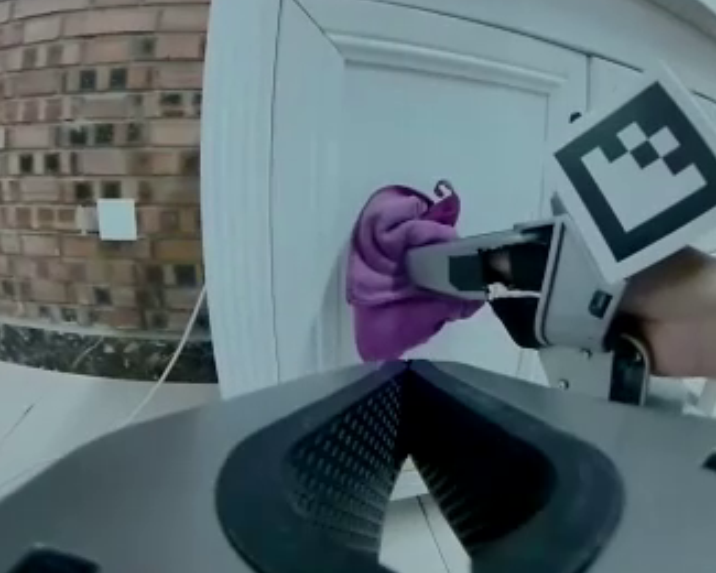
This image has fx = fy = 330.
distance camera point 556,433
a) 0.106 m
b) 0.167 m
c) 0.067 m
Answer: c
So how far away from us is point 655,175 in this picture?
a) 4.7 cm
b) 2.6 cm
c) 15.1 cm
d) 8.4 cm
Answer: d
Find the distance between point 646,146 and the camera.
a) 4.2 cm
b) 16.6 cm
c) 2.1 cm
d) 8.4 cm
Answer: d
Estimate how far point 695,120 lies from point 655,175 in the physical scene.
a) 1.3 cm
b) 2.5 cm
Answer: b
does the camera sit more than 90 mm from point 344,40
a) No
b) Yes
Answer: b
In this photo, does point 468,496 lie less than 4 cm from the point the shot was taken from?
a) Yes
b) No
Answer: b
